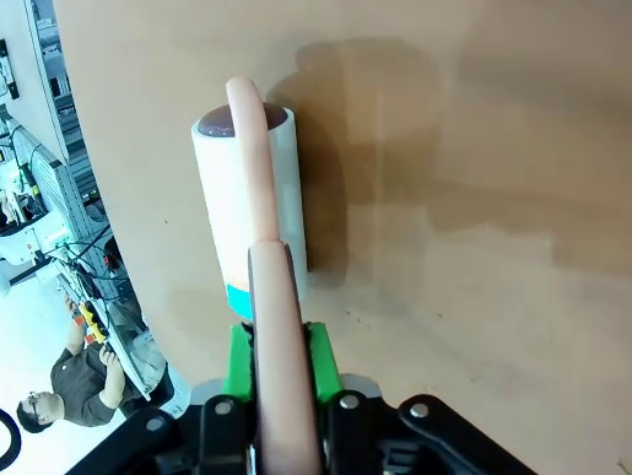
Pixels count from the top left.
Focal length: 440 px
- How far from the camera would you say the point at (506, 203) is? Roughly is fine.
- Its depth is about 15 cm.
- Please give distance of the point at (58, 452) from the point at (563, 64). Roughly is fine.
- Roughly 351 cm.
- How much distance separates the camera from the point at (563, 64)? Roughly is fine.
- Roughly 11 cm.
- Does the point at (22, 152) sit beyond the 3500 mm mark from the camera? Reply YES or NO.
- NO
